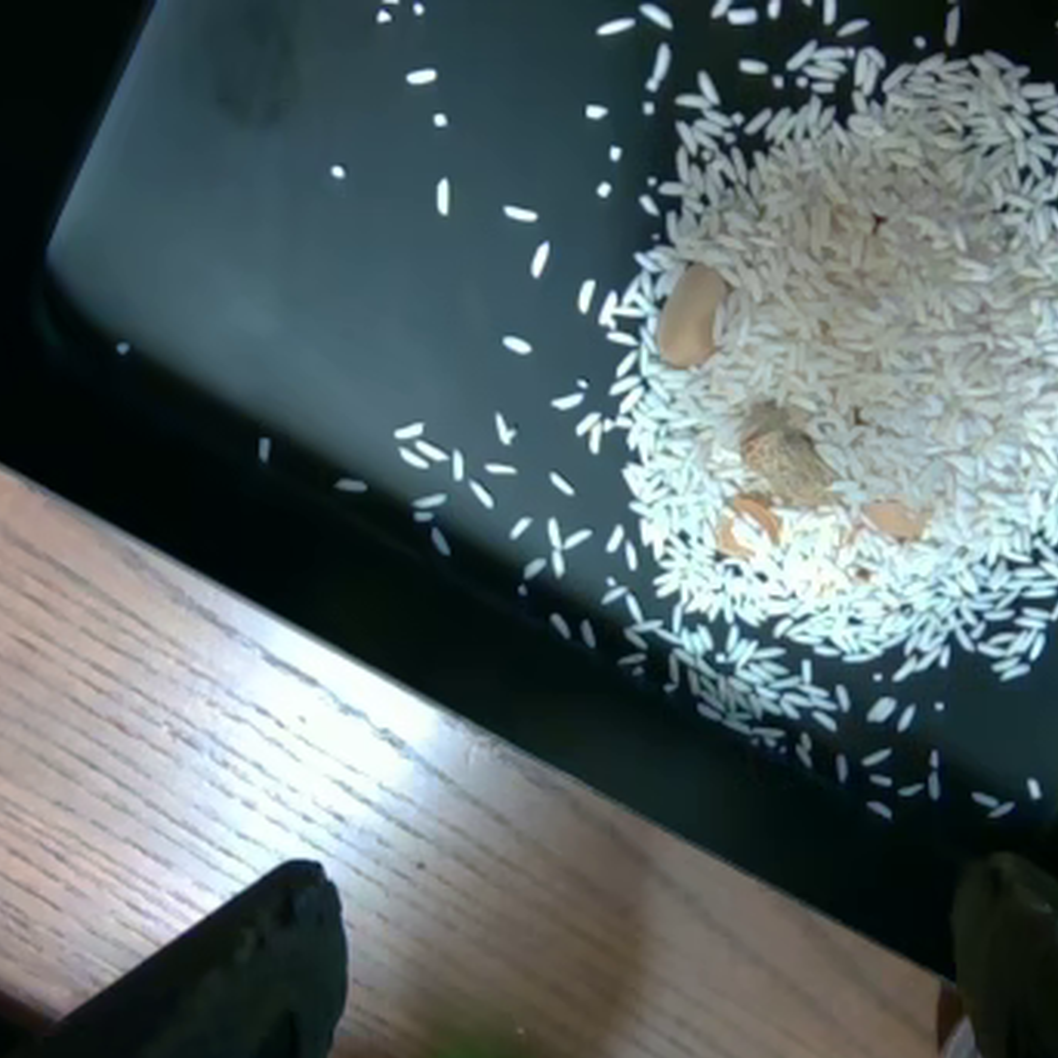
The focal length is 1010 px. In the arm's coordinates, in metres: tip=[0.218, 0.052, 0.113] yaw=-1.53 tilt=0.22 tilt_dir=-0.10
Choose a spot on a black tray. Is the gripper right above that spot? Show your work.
Black tray: at (180, 353)
Spot straight below the gripper: (621, 581)
Gap right in the image: about -0.089 m
Gap up in the image: about 0.047 m
Image right, in the arm's axes = (cos(yaw), sin(yaw)) = (cos(-1.53), sin(-1.53)) = (0.041, -0.999)
Image up, in the arm's axes = (-sin(yaw), cos(yaw)) = (0.999, 0.041)
Move = gap right * image right + gap up * image up = -0.089 * (0.041, -0.999) + 0.047 * (0.999, 0.041) = (0.043, 0.091) m
New position = tip + move = (0.218, 0.052) + (0.043, 0.091) = (0.261, 0.143) m
Distance to move = sqrt(0.043^2 + 0.091^2) = 0.101 m
Lined up (within 0.02 m)? 0.101 >= 0.02, so no
